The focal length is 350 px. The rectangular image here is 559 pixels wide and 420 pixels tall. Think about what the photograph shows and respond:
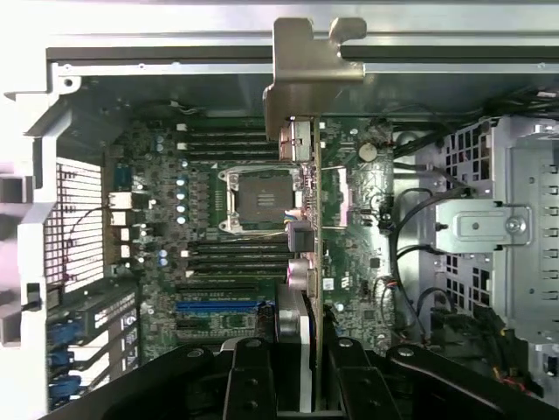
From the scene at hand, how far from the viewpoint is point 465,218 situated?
11.95 inches

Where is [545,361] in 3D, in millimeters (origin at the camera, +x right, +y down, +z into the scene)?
(224, 124, 285)

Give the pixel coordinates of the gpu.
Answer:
(307,220)

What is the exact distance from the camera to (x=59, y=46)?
0.747ft

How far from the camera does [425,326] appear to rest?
37.6 centimetres

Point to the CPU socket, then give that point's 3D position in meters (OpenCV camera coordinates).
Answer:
(258,199), at (-0.022, -0.015, 0.378)

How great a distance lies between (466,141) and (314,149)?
291 mm

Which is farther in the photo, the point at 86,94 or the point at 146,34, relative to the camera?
the point at 86,94

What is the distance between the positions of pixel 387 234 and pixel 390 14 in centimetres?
22.3

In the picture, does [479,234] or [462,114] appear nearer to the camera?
[479,234]

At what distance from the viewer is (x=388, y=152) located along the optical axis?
0.382m

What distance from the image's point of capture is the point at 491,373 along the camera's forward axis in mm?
307

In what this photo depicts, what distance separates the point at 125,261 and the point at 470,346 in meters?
0.352

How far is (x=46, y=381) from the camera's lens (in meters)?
0.231

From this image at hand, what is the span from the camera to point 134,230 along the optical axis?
1.225 feet

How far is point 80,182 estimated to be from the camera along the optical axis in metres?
0.302

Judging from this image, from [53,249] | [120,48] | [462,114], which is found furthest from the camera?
[462,114]

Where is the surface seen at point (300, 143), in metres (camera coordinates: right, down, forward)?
(0.008, -0.025, 0.123)

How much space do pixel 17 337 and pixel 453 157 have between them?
510 millimetres
